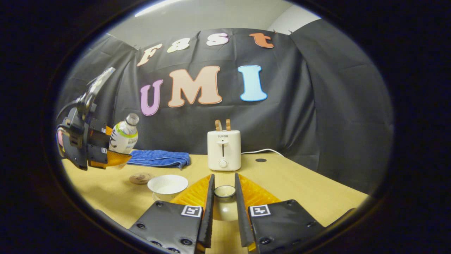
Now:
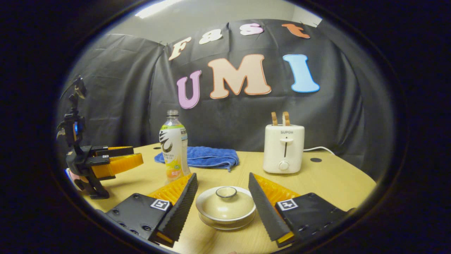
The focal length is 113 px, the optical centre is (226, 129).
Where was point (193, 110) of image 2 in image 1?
[153, 117]
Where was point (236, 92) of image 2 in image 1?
[191, 101]
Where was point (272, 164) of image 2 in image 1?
[214, 163]
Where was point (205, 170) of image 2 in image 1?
[161, 169]
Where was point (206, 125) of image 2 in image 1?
[164, 131]
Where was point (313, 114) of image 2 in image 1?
[259, 120]
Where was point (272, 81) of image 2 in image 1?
[223, 91]
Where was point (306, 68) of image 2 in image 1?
[258, 78]
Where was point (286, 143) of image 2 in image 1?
[222, 145]
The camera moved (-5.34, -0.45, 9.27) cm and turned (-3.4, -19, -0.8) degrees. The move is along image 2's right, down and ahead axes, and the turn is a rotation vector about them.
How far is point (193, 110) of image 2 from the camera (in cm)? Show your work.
In image 1: (153, 117)
Lens distortion: too large to triangulate
Estimated depth: about 79.1 cm
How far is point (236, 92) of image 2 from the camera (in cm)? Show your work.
In image 1: (191, 101)
Lens distortion: too large to triangulate
Estimated depth: about 65.9 cm
